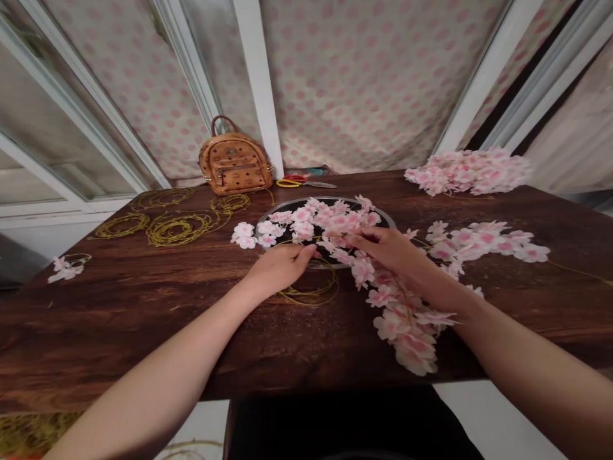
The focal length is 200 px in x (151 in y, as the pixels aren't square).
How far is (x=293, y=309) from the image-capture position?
30.0cm

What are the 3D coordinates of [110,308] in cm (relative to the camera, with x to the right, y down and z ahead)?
(-32.2, 17.0, 30.3)

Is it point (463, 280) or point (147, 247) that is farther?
point (147, 247)

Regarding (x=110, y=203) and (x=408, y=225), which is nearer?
(x=408, y=225)

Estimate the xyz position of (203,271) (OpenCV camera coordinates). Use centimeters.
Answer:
(-19.5, 10.4, 36.0)

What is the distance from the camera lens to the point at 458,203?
0.536 metres

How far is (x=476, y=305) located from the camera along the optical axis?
22.9 centimetres

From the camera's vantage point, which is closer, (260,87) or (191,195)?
(260,87)

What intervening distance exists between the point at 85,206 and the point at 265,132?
837mm

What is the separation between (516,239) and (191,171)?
3.073ft

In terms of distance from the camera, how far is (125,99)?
20.33 inches

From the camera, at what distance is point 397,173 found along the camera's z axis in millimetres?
726

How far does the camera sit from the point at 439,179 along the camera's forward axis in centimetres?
54.0

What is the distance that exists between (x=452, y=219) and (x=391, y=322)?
0.374 metres

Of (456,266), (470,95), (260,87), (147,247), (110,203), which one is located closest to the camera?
(456,266)

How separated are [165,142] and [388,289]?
0.837 metres

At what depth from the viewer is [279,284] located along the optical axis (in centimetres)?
26.1

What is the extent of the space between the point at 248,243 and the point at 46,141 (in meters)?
0.851

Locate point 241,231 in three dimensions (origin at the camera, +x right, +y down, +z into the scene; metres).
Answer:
(-0.136, 0.004, 0.402)

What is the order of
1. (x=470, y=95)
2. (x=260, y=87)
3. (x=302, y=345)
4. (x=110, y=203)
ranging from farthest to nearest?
(x=110, y=203), (x=470, y=95), (x=260, y=87), (x=302, y=345)

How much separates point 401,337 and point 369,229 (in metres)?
0.177

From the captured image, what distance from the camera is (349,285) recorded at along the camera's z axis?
327mm

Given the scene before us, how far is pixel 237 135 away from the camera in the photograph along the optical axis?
0.552m
